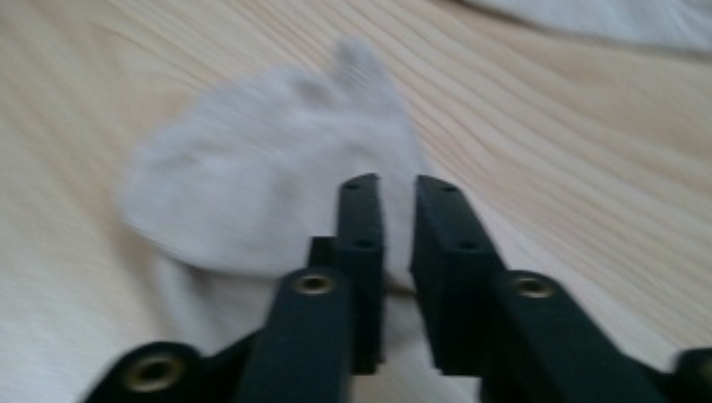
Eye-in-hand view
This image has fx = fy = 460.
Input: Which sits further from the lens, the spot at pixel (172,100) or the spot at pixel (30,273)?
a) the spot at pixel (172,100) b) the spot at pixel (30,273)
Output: a
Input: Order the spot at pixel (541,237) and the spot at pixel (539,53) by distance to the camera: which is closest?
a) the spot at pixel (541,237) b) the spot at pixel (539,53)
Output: a
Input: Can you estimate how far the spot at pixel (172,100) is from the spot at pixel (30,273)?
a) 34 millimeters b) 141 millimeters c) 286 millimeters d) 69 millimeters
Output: d
